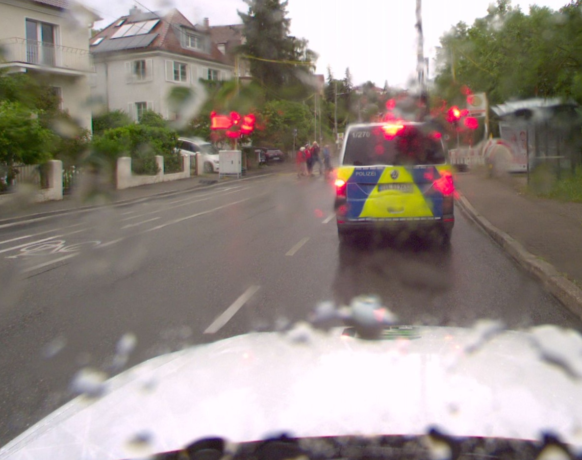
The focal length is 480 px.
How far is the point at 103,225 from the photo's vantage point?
34.0 feet

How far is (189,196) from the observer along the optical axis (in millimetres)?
16112

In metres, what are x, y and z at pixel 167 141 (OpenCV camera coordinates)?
(-5.34, -4.00, 22.24)

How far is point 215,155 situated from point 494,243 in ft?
73.7

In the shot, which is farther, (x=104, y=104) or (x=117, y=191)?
(x=104, y=104)

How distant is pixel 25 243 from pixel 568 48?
13.9m

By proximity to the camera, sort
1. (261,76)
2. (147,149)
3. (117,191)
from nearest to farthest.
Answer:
(117,191) → (147,149) → (261,76)

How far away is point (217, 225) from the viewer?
1005 centimetres

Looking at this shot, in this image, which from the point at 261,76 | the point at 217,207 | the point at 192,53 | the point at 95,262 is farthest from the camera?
the point at 261,76

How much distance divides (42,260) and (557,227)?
25.4ft

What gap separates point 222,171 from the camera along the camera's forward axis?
2374cm

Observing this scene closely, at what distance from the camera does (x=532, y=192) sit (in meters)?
11.9

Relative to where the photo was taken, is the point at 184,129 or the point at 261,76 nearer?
the point at 184,129

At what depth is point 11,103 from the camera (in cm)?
1698

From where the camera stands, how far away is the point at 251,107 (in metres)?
31.8

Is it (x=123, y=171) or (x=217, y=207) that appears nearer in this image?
(x=217, y=207)

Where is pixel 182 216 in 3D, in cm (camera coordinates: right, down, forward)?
(-233, -38, 1139)

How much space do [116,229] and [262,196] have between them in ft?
20.1

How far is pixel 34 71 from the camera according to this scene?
23.4 meters

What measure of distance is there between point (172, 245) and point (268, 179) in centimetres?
1491

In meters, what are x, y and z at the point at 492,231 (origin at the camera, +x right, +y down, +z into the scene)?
(3.35, 0.06, 7.57)

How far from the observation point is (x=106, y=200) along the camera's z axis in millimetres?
15329

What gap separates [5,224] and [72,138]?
43.7ft
